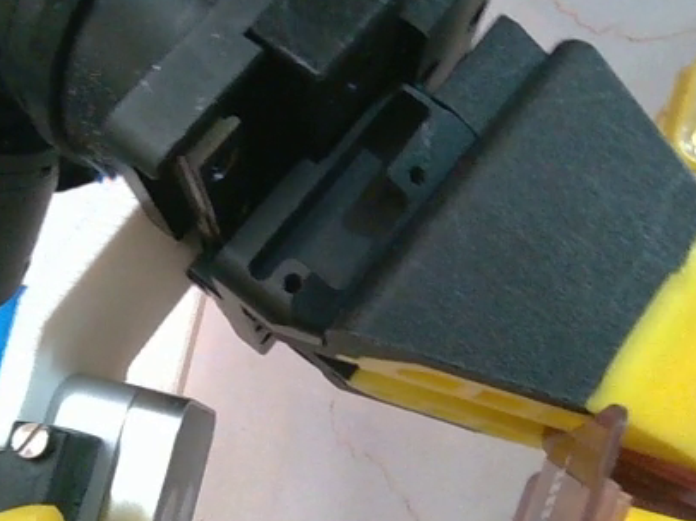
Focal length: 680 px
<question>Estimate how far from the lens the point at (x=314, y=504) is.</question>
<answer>38.9 centimeters.</answer>
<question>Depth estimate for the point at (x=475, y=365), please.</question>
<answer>9.0 centimeters.</answer>
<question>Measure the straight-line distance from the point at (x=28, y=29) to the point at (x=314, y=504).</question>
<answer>32.9 centimeters.</answer>
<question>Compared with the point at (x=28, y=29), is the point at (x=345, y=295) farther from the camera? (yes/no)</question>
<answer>No.</answer>
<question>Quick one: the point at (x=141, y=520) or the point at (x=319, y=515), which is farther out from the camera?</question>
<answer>The point at (x=319, y=515).</answer>
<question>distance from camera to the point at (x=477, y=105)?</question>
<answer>10.7 centimeters.</answer>
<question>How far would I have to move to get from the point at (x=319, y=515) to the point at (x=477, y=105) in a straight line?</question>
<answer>32.5 centimeters.</answer>
